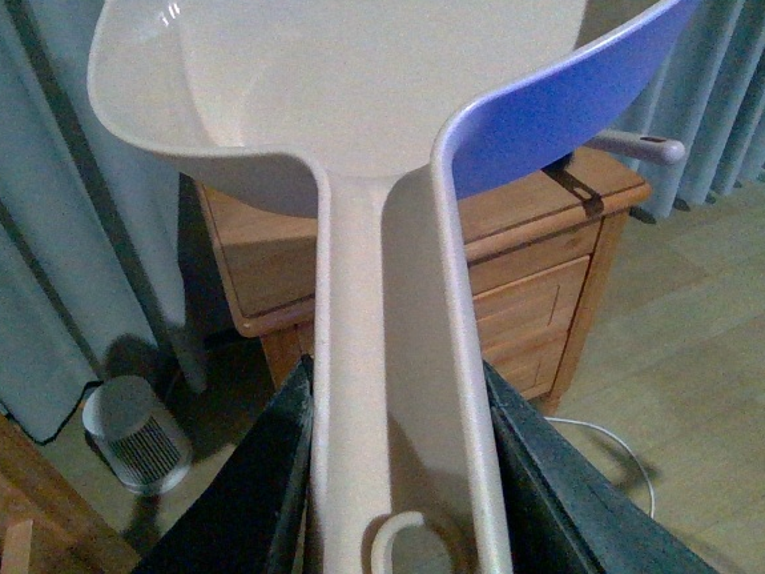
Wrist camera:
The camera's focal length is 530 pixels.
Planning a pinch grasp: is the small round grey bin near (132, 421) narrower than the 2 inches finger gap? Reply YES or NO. NO
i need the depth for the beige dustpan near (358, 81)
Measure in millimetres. Estimated at 218 millimetres.
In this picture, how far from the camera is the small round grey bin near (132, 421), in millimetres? 819 millimetres from the camera.
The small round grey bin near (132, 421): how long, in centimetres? Roughly 21.2 centimetres at its longest.
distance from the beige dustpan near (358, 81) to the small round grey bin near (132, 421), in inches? Straight line: 29.9 inches.
